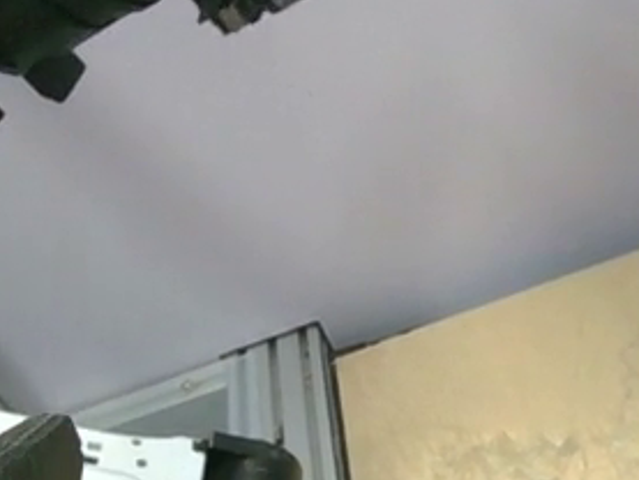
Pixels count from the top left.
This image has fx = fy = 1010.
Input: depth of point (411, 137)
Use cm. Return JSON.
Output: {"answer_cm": 82.1}
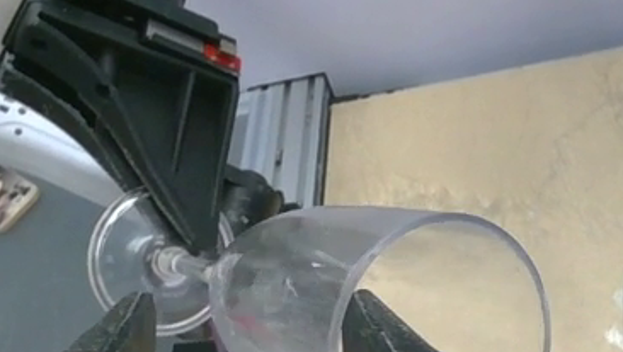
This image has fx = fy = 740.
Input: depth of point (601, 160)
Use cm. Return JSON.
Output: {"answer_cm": 69.0}
